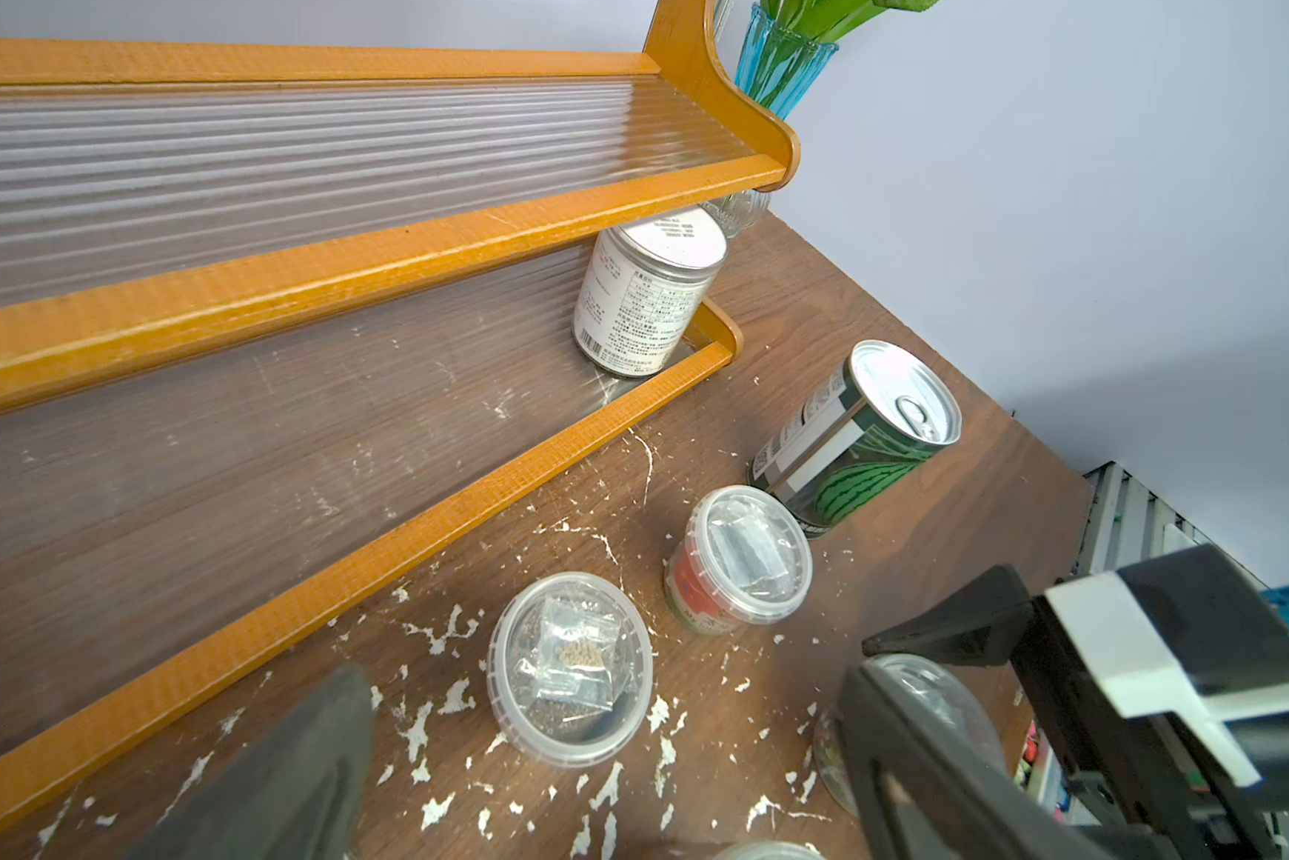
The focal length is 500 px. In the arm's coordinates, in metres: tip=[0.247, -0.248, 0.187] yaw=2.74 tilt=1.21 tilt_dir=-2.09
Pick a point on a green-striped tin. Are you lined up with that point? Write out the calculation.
Green-striped tin: pixel (877, 420)
Where the gripper would land if lowered straight down: (483, 801)
Error right in the image ≈ 0.181 m
Error up in the image ≈ 0.156 m
Image right, in the arm's axes = (cos(yaw), sin(yaw)) = (cos(2.74), sin(2.74)) = (-0.920, 0.391)
Image up, in the arm's axes = (-sin(yaw), cos(yaw)) = (-0.391, -0.920)
Move = error right * image right + error up * image up = 0.181 * (-0.920, 0.391) + 0.156 * (-0.391, -0.920) = (-0.228, -0.073) m
Target = tip + move = (0.247, -0.248) + (-0.228, -0.073) = (0.019, -0.321) m
Length of the move = sqrt((-0.228)^2 + (-0.073)^2) = 0.239 m
Lined up (within 0.02 m)? 0.239 >= 0.02, so no
